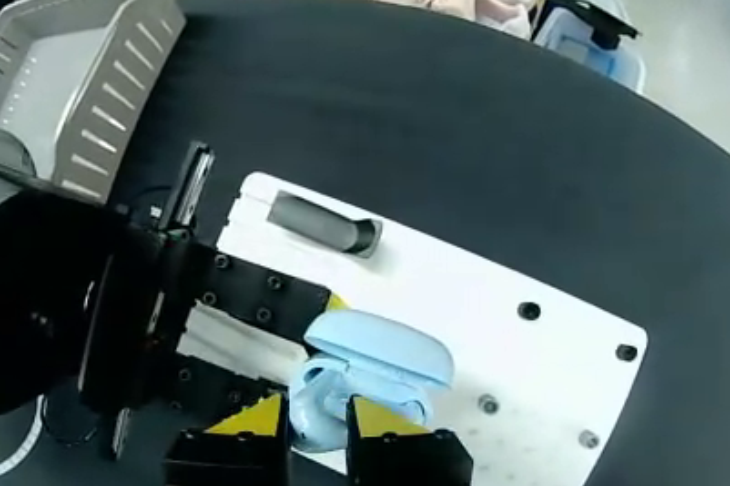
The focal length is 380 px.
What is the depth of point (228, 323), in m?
0.24
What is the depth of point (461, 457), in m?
0.08
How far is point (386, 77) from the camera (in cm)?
25.3
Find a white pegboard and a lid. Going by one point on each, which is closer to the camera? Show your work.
White pegboard: pixel (556, 377), depth: about 19.5 cm
Lid: pixel (374, 343), depth: about 10.9 cm
Comparison: 10.9 < 19.5
Closer: lid
